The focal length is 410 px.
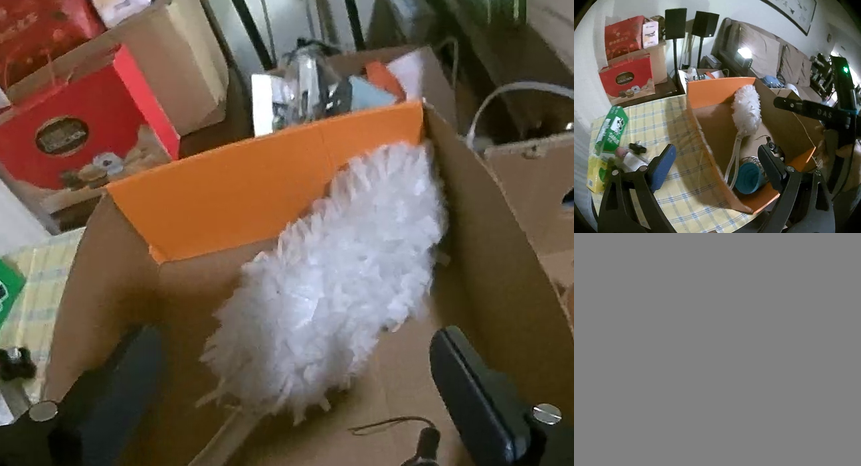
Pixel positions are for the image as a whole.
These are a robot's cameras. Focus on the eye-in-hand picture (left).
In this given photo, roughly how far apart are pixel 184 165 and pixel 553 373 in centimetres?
24.7

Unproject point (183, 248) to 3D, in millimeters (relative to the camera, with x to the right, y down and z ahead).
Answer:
(-84, 13, 328)

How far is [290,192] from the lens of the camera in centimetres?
28.9

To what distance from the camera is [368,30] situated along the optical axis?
0.982 metres

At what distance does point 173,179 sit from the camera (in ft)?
0.904

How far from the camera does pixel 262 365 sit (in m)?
0.198

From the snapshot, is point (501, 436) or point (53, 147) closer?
point (501, 436)

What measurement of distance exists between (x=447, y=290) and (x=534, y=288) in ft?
0.309

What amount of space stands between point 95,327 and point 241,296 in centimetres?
10.7

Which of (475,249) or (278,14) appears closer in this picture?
(475,249)

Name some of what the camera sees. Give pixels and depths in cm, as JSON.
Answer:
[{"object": "white fluffy duster", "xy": [332, 282], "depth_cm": 21.0}]

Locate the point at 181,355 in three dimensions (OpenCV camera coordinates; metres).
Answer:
(-0.077, 0.090, 0.284)

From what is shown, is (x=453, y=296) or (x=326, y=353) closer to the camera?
(x=326, y=353)

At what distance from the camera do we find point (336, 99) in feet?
2.062

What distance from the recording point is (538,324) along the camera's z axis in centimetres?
15.9

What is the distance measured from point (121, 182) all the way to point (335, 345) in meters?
0.186

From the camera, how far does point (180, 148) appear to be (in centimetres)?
75.4

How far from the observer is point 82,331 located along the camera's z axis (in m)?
0.231
